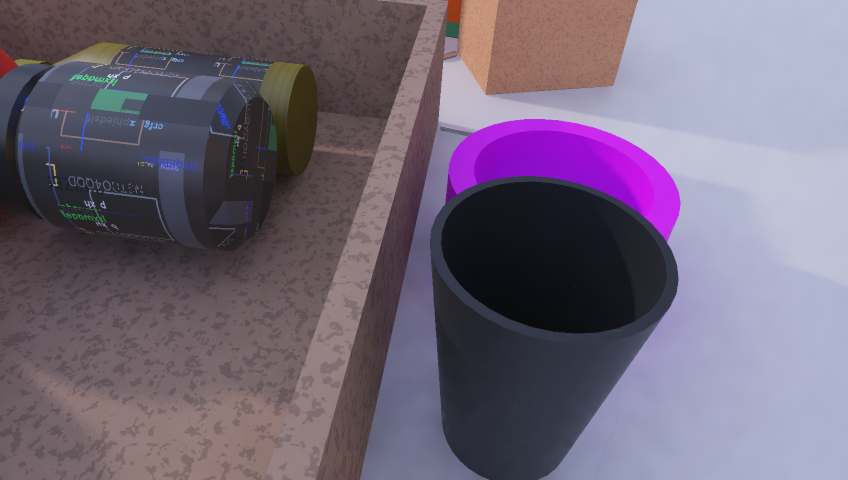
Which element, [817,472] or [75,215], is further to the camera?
[75,215]

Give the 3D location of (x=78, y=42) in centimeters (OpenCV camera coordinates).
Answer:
(-20.9, -11.9, 36.6)

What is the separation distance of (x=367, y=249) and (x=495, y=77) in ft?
0.85

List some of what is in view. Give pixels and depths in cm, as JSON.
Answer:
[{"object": "cup", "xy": [545, 283], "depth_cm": 20.7}]

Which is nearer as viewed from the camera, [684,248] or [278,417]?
[278,417]

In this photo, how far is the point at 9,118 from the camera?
229mm

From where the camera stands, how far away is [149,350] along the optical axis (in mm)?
232

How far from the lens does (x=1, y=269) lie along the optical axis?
260 mm

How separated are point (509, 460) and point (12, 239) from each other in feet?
0.79

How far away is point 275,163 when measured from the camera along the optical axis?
28.4 cm

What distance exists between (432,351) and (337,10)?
0.655 ft

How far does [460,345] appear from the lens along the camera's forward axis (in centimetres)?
16.1

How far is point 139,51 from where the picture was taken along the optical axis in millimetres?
299

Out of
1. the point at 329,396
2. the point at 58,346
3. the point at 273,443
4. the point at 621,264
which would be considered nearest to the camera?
the point at 329,396

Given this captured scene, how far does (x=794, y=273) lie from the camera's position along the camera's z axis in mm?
292

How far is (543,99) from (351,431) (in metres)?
0.30

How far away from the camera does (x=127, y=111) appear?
0.23 metres

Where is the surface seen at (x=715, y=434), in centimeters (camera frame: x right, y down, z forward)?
(10.7, 7.2, 22.2)
